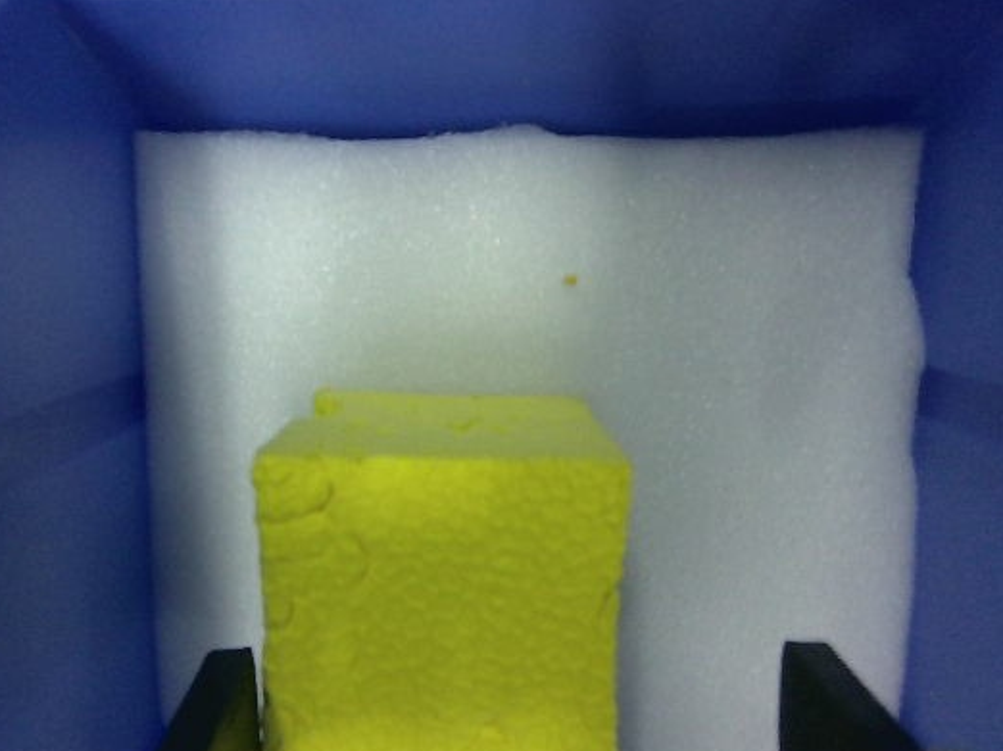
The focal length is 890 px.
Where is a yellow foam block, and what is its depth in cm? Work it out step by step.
Position in the image: (444, 532)
Edge pixels: (266, 601), (617, 601)
Span in pixels = 617 − 266 = 351 px
Physical span ≈ 5.5 cm
Distance from the camera = focal length × physical span / span in pixels = 890 × 5.5 / 351 = 13.9 cm
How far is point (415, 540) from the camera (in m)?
0.138
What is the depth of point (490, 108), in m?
0.187
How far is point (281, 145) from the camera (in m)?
0.193
